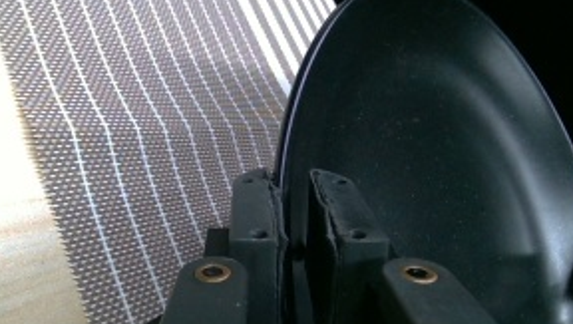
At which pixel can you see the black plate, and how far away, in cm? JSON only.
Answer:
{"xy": [448, 165], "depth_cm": 20.7}

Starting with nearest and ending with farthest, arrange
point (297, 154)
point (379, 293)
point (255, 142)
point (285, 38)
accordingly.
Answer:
1. point (379, 293)
2. point (297, 154)
3. point (255, 142)
4. point (285, 38)

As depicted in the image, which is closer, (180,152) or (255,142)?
(180,152)

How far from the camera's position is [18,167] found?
0.411 ft

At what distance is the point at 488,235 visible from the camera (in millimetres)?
212

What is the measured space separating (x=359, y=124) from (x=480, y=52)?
3.47 inches

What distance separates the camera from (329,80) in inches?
6.32

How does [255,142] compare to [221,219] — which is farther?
[255,142]

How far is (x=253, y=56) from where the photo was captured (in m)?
0.258

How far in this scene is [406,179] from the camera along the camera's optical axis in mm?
189

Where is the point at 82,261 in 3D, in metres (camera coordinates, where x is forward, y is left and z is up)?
(0.125, 0.062, -0.030)

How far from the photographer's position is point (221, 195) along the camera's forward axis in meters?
0.182

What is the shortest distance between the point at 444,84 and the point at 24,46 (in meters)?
0.178

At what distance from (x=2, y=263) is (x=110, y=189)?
1.66 inches

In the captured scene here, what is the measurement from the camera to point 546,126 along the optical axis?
23.1cm

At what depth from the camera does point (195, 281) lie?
0.067 metres

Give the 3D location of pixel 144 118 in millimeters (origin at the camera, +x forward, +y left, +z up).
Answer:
(171, 57, 18)

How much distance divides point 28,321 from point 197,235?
6.6 cm
